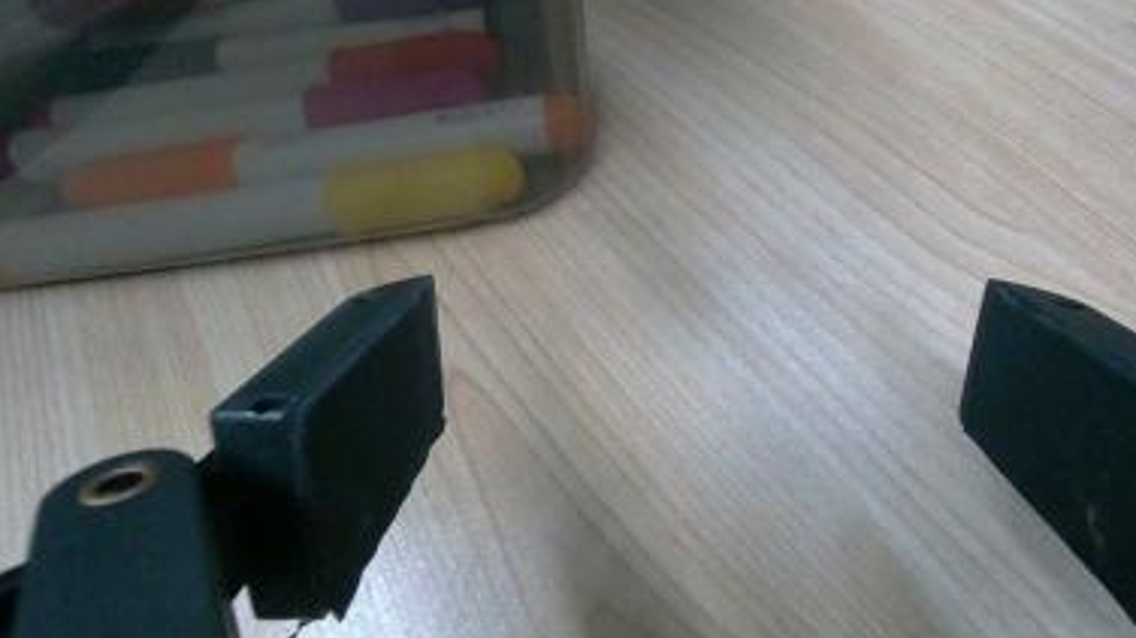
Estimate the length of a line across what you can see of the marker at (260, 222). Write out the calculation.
Real size ≈ 1.5 cm
Endpoints: (255, 187), (264, 247)
Size in the image = √((264 - 255)² + (247 - 187)²) = 61 px
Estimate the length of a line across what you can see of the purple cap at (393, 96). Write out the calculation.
Real size ≈ 4.5 cm
Endpoints: (306, 108), (480, 85)
Size in the image = √((480 - 306)² + (108 - 85)²) = 176 px
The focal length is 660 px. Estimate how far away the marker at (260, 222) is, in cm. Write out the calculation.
Distance = focal length · real size / size in the image = 660 · 1.5 / 61 = 16.2 cm
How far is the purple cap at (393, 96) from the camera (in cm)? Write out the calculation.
Distance = focal length · real size / size in the image = 660 · 4.5 / 176 = 16.9 cm
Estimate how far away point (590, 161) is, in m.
0.184
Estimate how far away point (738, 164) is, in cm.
17.9
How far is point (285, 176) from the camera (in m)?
0.165
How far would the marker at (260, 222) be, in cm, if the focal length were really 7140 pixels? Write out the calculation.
Distance = focal length · real size / size in the image = 7140 · 1.5 / 61 = 175.6 cm
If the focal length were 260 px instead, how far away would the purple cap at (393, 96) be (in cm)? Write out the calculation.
Distance = focal length · real size / size in the image = 260 · 4.5 / 176 = 6.6 cm
